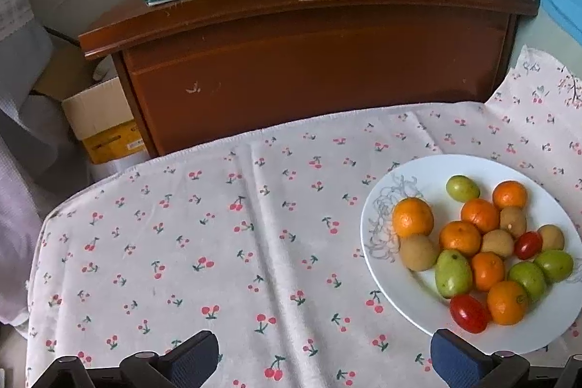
Q1. Could you estimate how far the white plate is from the camera? Tell me briefly.
A1. Looks like 244 millimeters.

Q2. Can you estimate how wide the red cherry tomato seen at (469, 313) actually is? Tell me briefly.
A2. It measures about 20 millimeters.

Q3. Need the closer of the cherry-print cloth and the red cherry tomato seen at (469, 313) to the camera. Tell me briefly.
A3. The red cherry tomato is nearer the lens.

